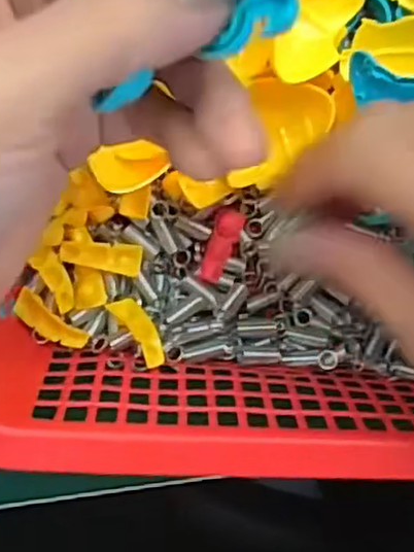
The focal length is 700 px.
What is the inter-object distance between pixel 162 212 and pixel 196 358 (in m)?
0.057

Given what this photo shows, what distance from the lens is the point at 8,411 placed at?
0.220m

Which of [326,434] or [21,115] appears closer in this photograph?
[21,115]

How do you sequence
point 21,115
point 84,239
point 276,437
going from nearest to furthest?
point 21,115 → point 276,437 → point 84,239

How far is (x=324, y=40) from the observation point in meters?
0.251

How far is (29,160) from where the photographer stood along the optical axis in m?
0.139

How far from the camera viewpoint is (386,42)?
0.247m

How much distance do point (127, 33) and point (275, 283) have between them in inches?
6.15

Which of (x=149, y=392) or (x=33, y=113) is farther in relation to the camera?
(x=149, y=392)

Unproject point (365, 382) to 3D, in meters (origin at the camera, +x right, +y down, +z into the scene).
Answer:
(0.059, 0.039, 0.261)

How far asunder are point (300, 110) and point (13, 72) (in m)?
0.142

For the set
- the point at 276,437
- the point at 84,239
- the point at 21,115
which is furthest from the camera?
the point at 84,239

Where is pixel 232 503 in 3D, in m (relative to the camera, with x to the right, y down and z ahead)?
(0.015, 0.130, 0.408)

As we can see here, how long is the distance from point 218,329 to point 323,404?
50 millimetres

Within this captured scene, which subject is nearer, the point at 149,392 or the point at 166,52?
the point at 166,52

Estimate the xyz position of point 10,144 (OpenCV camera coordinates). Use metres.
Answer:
(-0.037, -0.025, 0.131)

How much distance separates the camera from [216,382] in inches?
9.85

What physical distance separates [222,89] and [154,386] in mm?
119

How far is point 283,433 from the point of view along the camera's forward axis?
8.93 inches

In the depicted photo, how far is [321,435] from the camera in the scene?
0.227m

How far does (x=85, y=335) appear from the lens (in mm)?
260

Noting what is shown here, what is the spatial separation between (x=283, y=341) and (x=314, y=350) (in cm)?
1.3

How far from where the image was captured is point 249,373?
25.7cm
